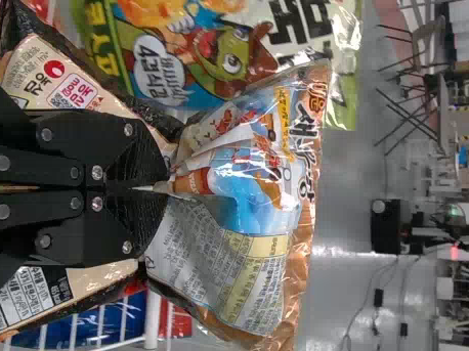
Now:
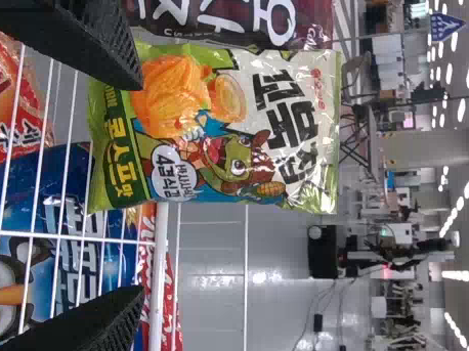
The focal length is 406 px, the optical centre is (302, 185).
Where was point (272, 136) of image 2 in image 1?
[275, 30]
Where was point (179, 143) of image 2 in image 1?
[165, 34]
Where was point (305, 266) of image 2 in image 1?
[367, 240]
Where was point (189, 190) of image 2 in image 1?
[178, 90]
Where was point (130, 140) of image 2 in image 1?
[110, 28]
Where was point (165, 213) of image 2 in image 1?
hidden
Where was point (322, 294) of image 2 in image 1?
[383, 269]
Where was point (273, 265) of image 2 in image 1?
[333, 236]
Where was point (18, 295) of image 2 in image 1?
hidden
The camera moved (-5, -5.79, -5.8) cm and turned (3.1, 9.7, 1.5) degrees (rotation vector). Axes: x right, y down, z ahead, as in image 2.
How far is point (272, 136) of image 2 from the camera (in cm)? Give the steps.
Same point in image 1: (275, 30)
Lens distortion: small
Corrected for the turn = (275, 30) rotated by (-3.1, -9.7, -1.5) degrees = (202, 53)
Shift in y = 53 − 136 = -83 px
Pixels from centre = 53 − 185 = -132 px
Depth = (focal length × move down − pixels from centre × move ahead) / shift = (406 × (-5.79) − (-132) × (-5.8)) / (-83) = (-2350.74 − 765.6) / (-83) = -3116.34 / (-83) = 37.5 cm
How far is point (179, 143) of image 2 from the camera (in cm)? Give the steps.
Same point in image 1: (165, 34)
Lens distortion: small
Corrected for the turn = (165, 34) rotated by (-3.1, -9.7, -1.5) degrees = (83, 53)
Shift in x = 83 − 179 = -96 px
Pixels from centre = 83 − 302 = -219 px
Depth = (focal length × move right − pixels from centre × move ahead) / shift = (406 × (-5) − (-219) × (-5.8)) / (-96) = (-2030 − 1270.2) / (-96) = -3300.2 / (-96) = 34.4 cm
